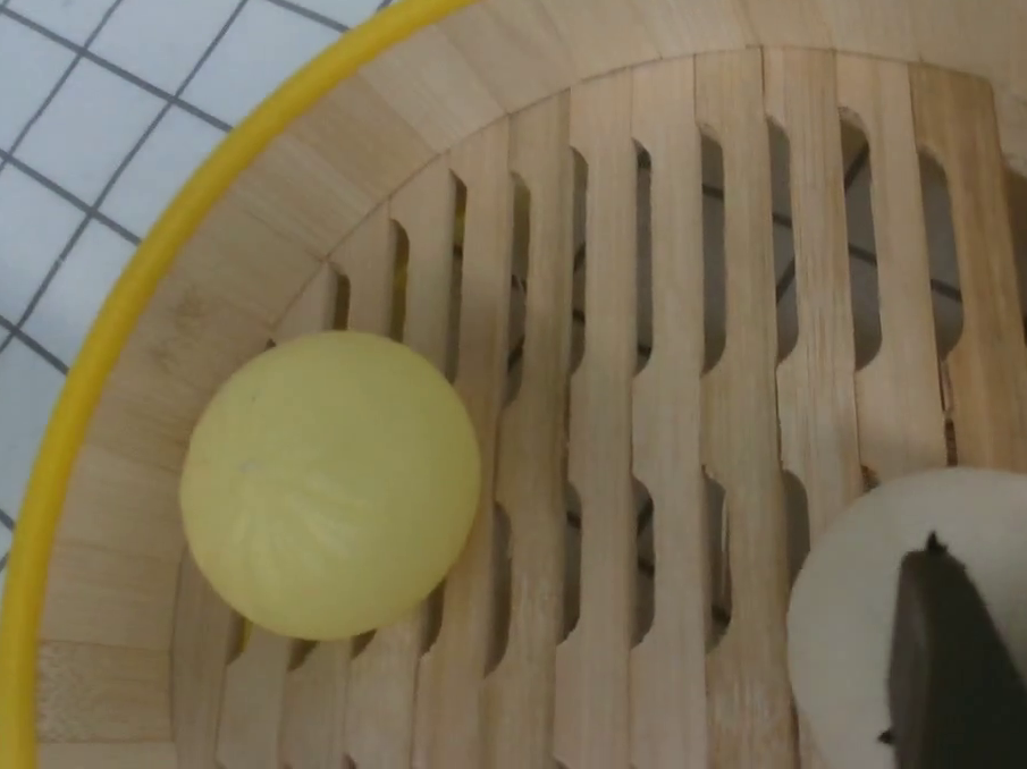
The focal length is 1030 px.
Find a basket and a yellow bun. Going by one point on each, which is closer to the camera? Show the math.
Basket: pixel (582, 84), depth ≈ 22.4 cm
Yellow bun: pixel (330, 472), depth ≈ 17.4 cm
Compare the depths: 17.4 < 22.4
Closer to the camera: yellow bun
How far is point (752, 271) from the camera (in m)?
0.20
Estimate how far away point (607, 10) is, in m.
0.21
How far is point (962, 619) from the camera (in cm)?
9.5
